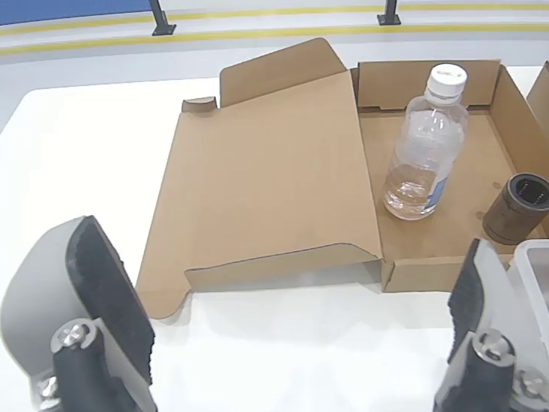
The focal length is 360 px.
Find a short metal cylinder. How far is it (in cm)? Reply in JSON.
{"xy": [527, 196], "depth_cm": 38.7}
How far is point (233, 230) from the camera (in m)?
0.415
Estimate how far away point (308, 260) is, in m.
0.334
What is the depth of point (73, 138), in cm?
55.8
